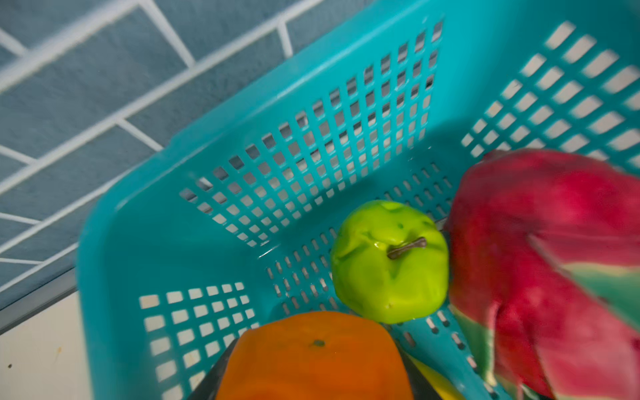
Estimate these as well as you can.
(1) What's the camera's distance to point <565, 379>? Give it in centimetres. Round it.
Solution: 8
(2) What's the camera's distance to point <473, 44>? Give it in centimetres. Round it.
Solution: 12
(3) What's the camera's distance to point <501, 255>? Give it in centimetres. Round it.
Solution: 9
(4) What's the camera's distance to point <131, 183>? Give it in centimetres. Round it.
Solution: 11
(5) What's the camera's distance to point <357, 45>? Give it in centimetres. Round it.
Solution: 10
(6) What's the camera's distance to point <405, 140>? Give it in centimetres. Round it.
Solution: 17
